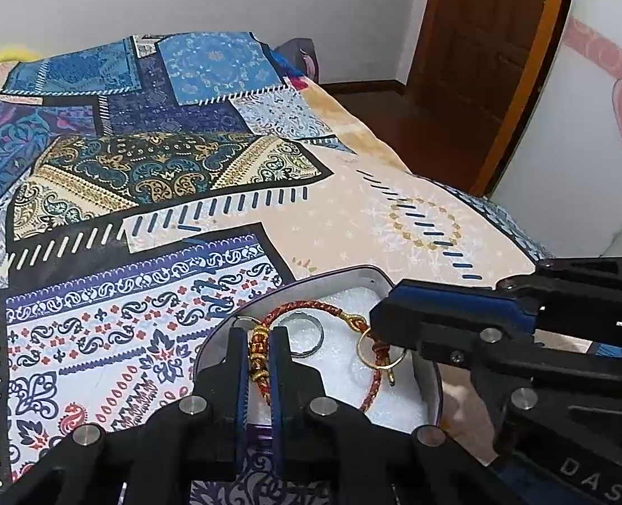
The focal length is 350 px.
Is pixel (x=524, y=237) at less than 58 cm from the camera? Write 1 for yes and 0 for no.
1
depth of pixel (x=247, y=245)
Pixel (x=247, y=245) sits about 21 cm away.
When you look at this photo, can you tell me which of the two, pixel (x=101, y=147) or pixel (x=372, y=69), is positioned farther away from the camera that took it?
Pixel (x=372, y=69), it's more distant.
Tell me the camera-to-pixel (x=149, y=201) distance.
I'd say 20 cm.
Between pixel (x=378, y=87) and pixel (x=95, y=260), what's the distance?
Best guess: 213 cm.
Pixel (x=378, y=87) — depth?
It's 195 cm away.
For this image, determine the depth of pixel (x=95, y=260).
Roughly 17 cm from the viewpoint.
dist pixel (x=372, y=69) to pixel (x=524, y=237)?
About 193 cm.
